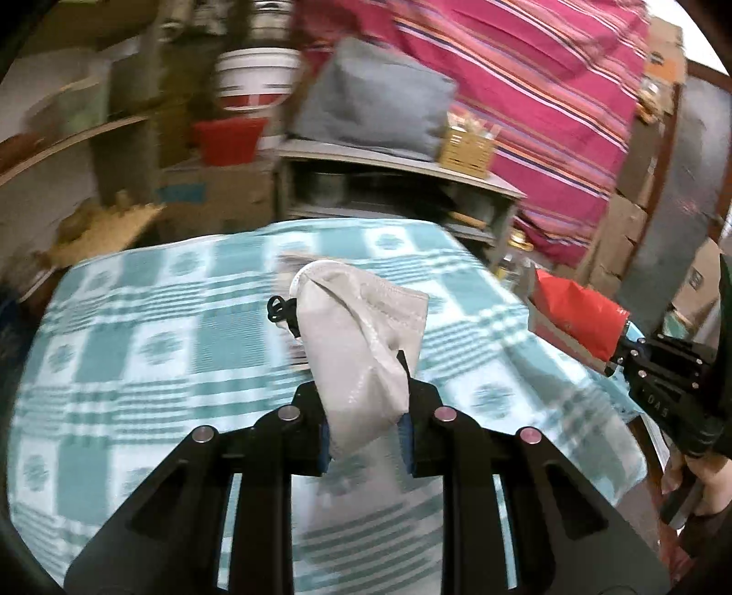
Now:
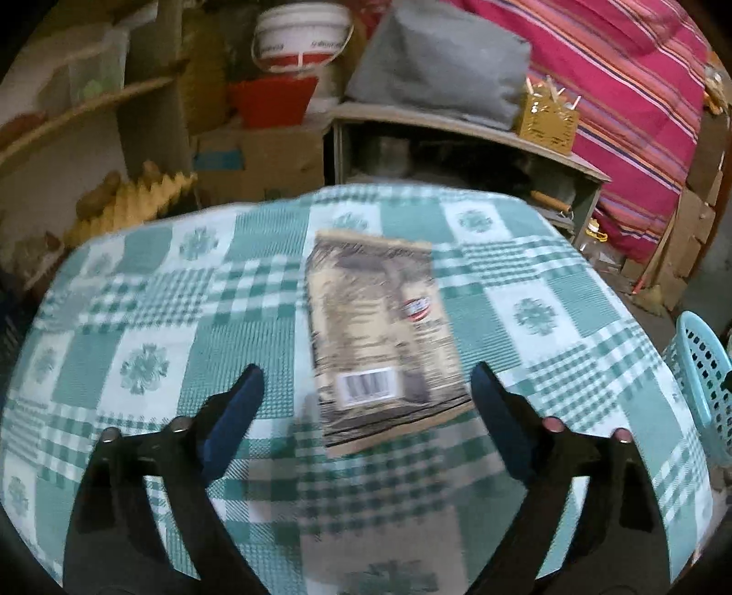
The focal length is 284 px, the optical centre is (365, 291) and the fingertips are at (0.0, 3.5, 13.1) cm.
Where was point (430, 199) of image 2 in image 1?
[355, 227]
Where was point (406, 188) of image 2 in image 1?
[338, 220]
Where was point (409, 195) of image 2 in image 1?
[341, 225]
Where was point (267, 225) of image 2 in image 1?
[239, 250]
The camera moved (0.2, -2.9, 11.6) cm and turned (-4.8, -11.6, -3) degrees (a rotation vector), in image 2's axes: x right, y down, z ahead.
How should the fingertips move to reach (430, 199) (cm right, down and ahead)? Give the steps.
Match in image 1: (355, 227)
Lens distortion: too large to triangulate
Depth ≈ 33.5 cm
Right of the camera ≈ 8.0 cm
Down from the camera ≈ -11.5 cm
From the fingertips = (right, down, depth) − fingertips = (8.0, -11.5, 33.5) − (0.0, 3.5, 13.1) = (8.0, -15.0, 20.4) cm
Between the fingers? no
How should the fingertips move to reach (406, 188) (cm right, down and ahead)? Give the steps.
Match in image 1: (338, 220)
Lens distortion: small
With the camera's turn undone = (338, 220) rotated by (4.8, 11.6, 3) degrees = (400, 194)
Shift in x = 400 − 406 = -6 px, too small to triangulate
Depth ≈ 33.5 cm
Right of the camera ≈ 5.0 cm
Down from the camera ≈ -12.8 cm
From the fingertips = (right, down, depth) − fingertips = (5.0, -12.8, 33.5) − (0.0, 3.5, 13.1) = (5.0, -16.3, 20.4) cm
Between the fingers? no
